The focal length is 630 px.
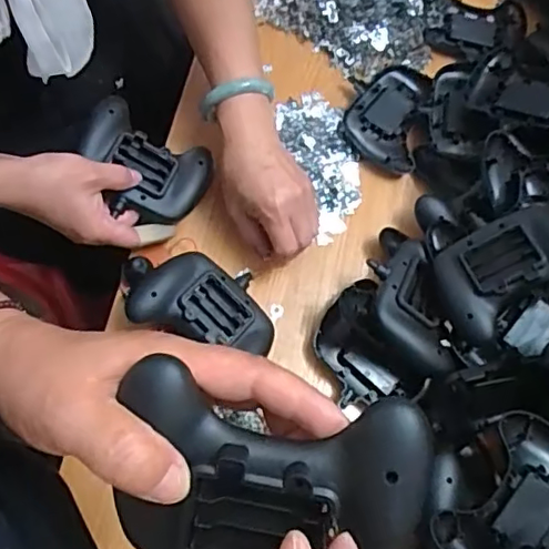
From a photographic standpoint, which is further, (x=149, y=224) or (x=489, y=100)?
(x=489, y=100)

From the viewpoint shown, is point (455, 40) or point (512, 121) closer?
point (512, 121)

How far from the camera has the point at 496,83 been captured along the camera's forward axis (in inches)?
25.69

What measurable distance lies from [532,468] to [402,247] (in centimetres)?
21.7

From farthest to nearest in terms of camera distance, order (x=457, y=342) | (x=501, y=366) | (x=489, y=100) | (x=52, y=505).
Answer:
1. (x=489, y=100)
2. (x=457, y=342)
3. (x=501, y=366)
4. (x=52, y=505)

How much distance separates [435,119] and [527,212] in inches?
7.13

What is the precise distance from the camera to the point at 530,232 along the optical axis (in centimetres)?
54.2

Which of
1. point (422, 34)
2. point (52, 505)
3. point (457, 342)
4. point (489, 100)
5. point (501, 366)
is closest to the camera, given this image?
point (52, 505)

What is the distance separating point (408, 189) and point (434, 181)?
1.21 inches

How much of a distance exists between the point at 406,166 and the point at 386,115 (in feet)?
0.214

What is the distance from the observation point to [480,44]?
0.757 meters

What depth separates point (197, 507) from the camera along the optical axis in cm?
24.8

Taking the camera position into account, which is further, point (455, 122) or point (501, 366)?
point (455, 122)

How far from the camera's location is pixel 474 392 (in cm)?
53.0

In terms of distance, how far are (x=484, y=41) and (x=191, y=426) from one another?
681 mm

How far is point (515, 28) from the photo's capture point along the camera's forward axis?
2.539 ft

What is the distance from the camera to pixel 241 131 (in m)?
0.559

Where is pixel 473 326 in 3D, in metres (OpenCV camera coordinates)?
(0.169, 0.044, 0.544)

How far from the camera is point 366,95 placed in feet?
2.285

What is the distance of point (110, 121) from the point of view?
56.5cm

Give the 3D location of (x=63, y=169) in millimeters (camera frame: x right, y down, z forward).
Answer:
(-170, -85, 495)

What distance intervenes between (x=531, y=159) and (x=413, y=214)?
0.398 ft

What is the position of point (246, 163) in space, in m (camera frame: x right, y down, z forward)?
(-0.025, -0.099, 0.554)
